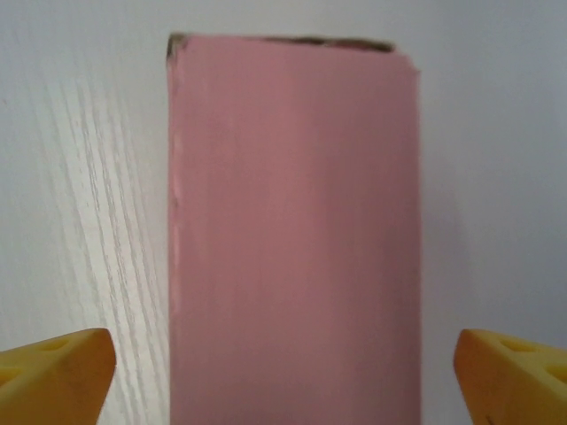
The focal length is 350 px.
Prompt: Please report the distance between the lens and the spot at pixel x=529, y=258. Use cm. Return JSON.
Response: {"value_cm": 15.3}

Prompt: Report the depth value at the spot at pixel x=109, y=132. Use cm. Return JSON.
Response: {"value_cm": 14.6}

Prompt: Is the spot at pixel x=315, y=26 less than 6.7 centimeters away from where the picture was taken? Return JSON.
Response: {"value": false}

